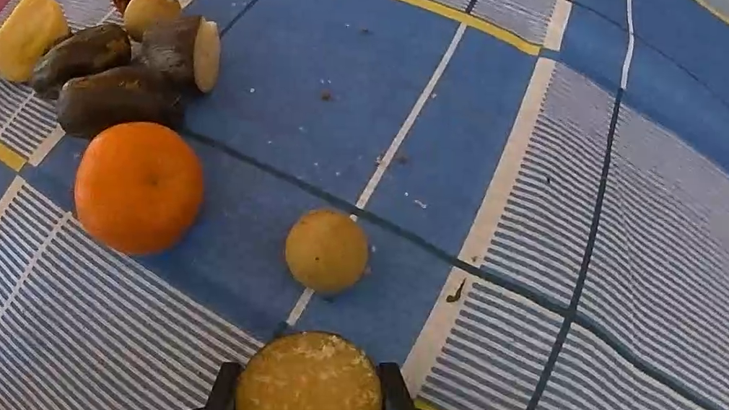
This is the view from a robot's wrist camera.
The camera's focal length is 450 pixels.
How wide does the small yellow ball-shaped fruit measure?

0.9 in or so.

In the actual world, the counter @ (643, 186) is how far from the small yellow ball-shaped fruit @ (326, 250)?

roughly 5.0 in

